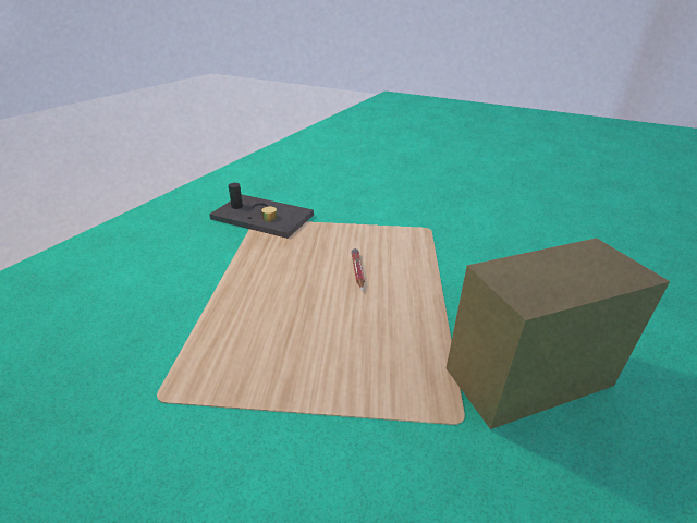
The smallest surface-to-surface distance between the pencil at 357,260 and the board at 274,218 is 4.0in.
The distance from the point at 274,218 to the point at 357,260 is 6.4in.
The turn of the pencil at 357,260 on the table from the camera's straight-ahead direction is 5°.
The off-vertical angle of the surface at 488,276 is 89°.
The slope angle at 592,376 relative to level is 90°.
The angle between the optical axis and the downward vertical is 57°.
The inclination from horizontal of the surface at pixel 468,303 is 90°.
